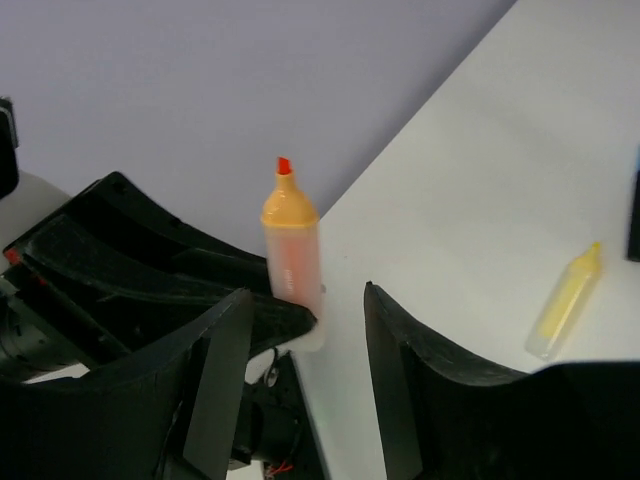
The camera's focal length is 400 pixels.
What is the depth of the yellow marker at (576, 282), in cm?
31.9
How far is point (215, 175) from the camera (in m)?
0.56
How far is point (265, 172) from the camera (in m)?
0.58
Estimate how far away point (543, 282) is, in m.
0.34
